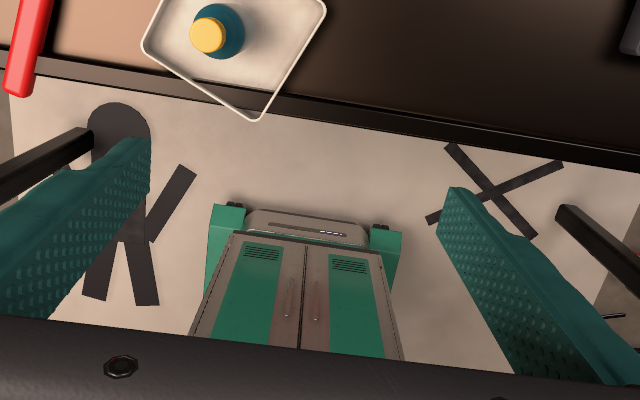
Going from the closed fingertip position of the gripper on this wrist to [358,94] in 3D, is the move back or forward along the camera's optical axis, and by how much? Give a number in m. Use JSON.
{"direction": "forward", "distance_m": 0.338}

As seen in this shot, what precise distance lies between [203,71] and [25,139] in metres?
1.093

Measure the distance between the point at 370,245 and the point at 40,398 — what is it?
4.232 feet

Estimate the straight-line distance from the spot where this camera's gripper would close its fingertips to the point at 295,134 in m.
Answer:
1.154

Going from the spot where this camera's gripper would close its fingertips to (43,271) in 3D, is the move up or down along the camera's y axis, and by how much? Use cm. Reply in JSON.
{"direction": "down", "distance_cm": 2.3}

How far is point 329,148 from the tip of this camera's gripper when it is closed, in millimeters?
1162

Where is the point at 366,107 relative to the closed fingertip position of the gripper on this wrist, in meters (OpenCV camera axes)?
(0.061, -0.100, 0.328)

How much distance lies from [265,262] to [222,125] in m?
0.463

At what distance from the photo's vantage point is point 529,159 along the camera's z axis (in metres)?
1.367

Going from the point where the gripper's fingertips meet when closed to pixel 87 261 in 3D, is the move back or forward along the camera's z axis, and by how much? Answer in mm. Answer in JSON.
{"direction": "back", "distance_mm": 64}

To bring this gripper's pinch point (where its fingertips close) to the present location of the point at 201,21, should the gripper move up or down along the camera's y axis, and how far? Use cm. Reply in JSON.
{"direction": "up", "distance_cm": 14.2}

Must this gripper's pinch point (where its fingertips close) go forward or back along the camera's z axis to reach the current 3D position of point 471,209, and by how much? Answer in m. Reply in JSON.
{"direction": "back", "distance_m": 0.022}

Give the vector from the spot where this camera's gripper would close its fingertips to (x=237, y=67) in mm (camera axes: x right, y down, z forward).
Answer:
(-85, -144, 325)

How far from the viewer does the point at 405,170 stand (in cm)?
138.4

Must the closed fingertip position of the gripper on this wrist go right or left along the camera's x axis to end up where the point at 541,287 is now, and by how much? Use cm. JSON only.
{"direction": "right", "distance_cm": 7.2}

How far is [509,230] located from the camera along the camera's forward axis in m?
1.454

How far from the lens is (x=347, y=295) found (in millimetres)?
1009

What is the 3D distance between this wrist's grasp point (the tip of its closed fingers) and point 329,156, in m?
1.169

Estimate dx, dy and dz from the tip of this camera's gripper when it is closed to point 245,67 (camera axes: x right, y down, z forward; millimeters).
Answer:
(-76, -144, 325)

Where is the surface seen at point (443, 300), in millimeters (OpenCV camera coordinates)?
(406, 331, 1555)
